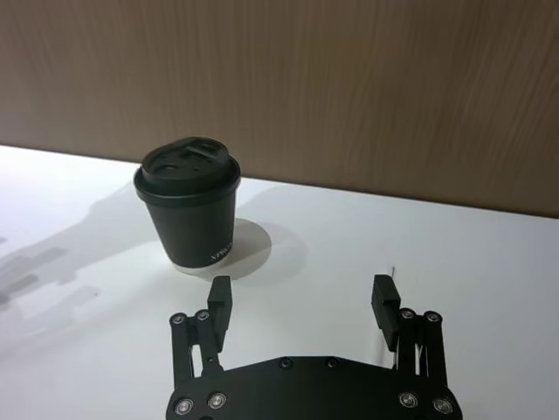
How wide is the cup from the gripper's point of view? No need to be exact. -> Close to 0.08 metres.
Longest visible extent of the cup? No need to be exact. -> Somewhere around 0.11 metres.
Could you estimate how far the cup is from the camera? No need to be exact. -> 0.26 metres or so.
